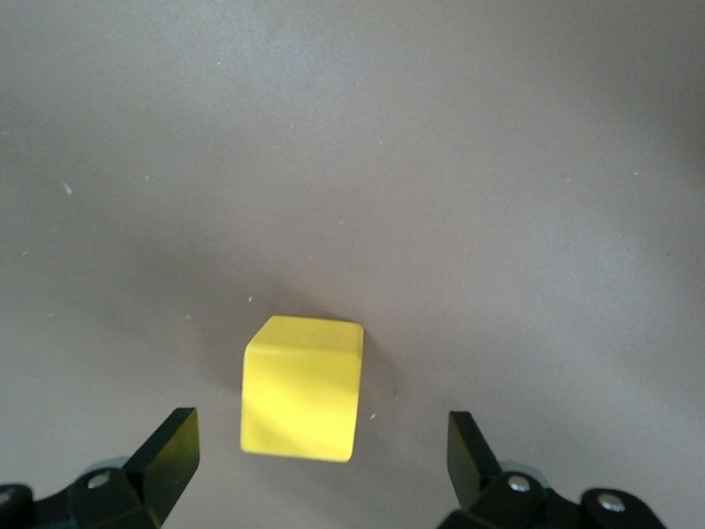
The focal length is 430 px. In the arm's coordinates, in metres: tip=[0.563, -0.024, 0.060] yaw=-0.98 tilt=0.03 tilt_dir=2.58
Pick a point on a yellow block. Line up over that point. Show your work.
Yellow block: pixel (302, 369)
Spot straight below the gripper: (329, 410)
Error right in the image ≈ -0.010 m
Error up in the image ≈ 0.018 m
Image right, in the arm's axes = (cos(yaw), sin(yaw)) = (cos(-0.98), sin(-0.98)) = (0.557, -0.830)
Image up, in the arm's axes = (-sin(yaw), cos(yaw)) = (0.830, 0.557)
Move = error right × image right + error up × image up = -0.010 × (0.557, -0.830) + 0.018 × (0.830, 0.557) = (0.009, 0.018) m
Goal = tip + move = (0.563, -0.024) + (0.009, 0.018) = (0.572, -0.006) m
Distance to move = √(0.009² + 0.018²) = 0.02012 m
Lined up before the move (within 0.02 m)? 0.02012 ≥ 0.02, so no
